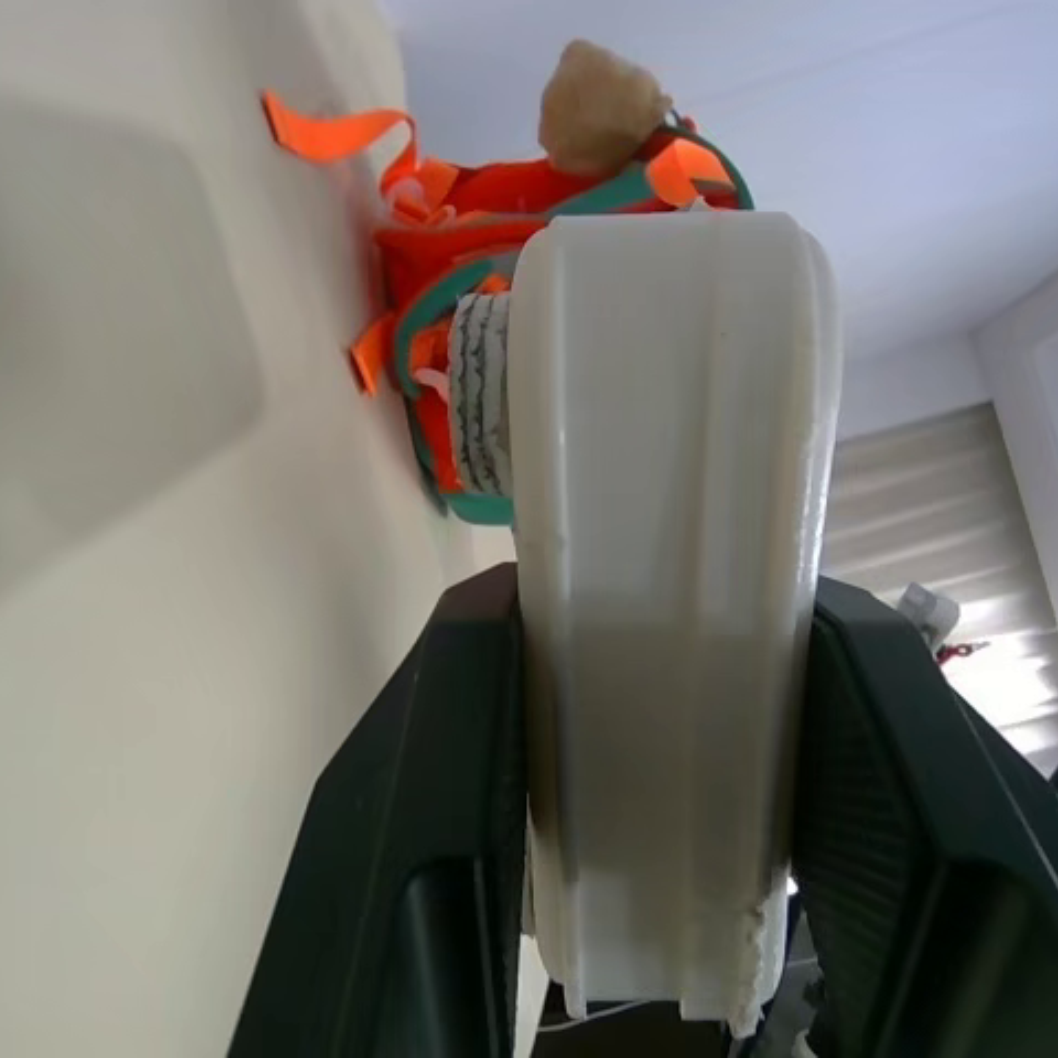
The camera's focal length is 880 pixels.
- How wide should I open the fingers to get around the white box?
- Approx. 0.025 m
- How much length does the white box have?
- Approx. 0.080 m
- How much distance separates the camera from the white box?
- Approx. 0.075 m
